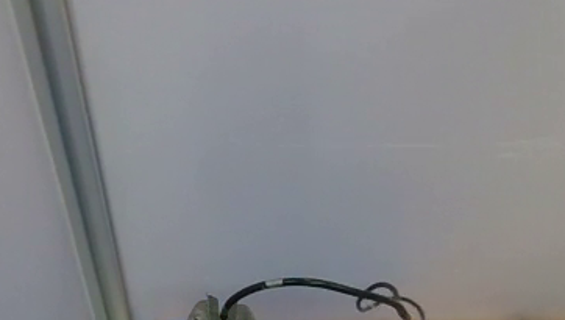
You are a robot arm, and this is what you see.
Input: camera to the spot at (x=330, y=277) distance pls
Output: That's 63.7 centimeters.
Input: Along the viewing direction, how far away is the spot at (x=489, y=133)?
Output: Around 53.3 centimeters.
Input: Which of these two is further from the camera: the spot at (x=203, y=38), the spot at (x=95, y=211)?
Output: It's the spot at (x=95, y=211).
